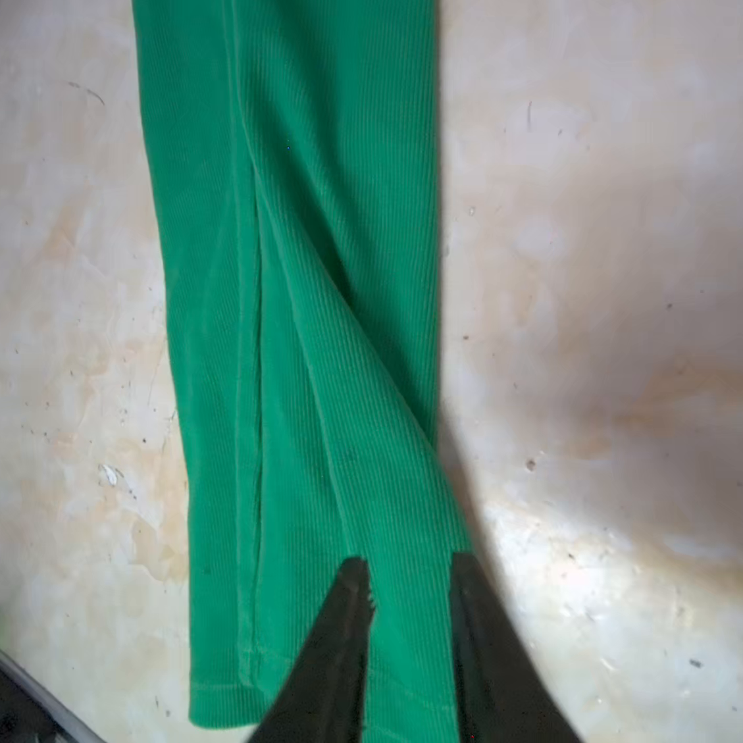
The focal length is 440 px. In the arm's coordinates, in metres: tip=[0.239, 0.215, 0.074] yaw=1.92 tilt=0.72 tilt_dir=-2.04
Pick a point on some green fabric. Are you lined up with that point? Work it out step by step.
Green fabric: at (283, 45)
Where the gripper would land if it went straight down: (497, 508)
Error right in the picture: about -0.071 m
Error up in the picture: about 0.156 m
Picture right, in the arm's axes = (cos(yaw), sin(yaw)) = (cos(1.92), sin(1.92)) = (-0.342, 0.940)
Picture up, in the arm's axes = (-sin(yaw), cos(yaw)) = (-0.940, -0.342)
Move = error right * picture right + error up * picture up = -0.071 * (-0.342, 0.940) + 0.156 * (-0.940, -0.342) = (-0.122, -0.120) m
New position = tip + move = (0.239, 0.215) + (-0.122, -0.120) = (0.117, 0.095) m
Distance to move = sqrt((-0.122)^2 + (-0.120)^2) = 0.171 m
Lined up (within 0.02 m)? 0.171 >= 0.02, so no
